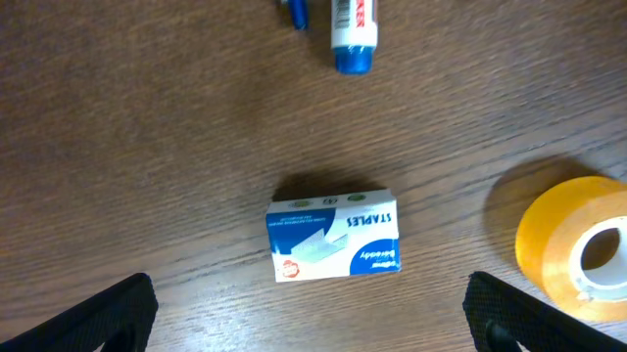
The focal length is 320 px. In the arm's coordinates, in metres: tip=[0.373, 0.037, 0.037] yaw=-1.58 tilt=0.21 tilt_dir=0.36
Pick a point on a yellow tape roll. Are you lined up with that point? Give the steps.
Yellow tape roll: pixel (578, 210)
Where the gripper would land: (318, 240)
Offset right in the image ~ 0.097 m
Offset up in the image ~ 0.017 m
Image right, in the arm's axes = (cos(yaw), sin(yaw)) = (cos(-1.58), sin(-1.58)) = (-0.009, -1.000)
Image up, in the arm's axes = (-sin(yaw), cos(yaw)) = (1.000, -0.009)
Move = offset right * image right + offset up * image up = 0.097 * (-0.009, -1.000) + 0.017 * (1.000, -0.009) = (0.016, -0.097) m
Target = tip + move = (0.373, 0.037) + (0.016, -0.097) = (0.389, -0.060) m
Length of the move = sqrt(0.016**2 + (-0.097)**2) = 0.098 m
Lined up (within 0.02 m)? 0.098 >= 0.02, so no
